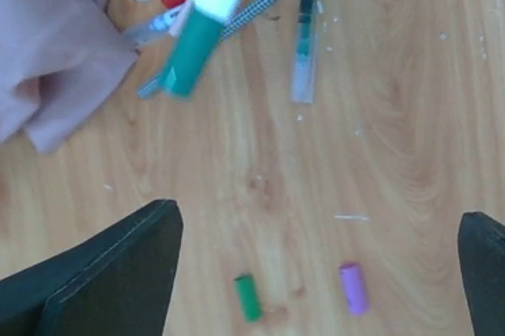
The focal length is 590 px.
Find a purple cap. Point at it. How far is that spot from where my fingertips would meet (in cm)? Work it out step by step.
Where the fingertips would meet: at (316, 219), depth ≈ 14.9 cm
Purple cap: at (350, 269), depth ≈ 36.3 cm
Forward = object depth - fingertip depth = 36.3 - 14.9 = 21.4 cm
Right of the fingertips ≈ 2.0 cm
Down from the fingertips ≈ 5.8 cm
Straight-line distance = sqrt(forward^2 + right^2 + down^2) = sqrt(21.4^2 + 2.0^2 + 5.8^2) = 22.3 cm
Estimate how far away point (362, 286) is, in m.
0.366
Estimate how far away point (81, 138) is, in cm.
45.4
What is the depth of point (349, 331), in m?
0.376
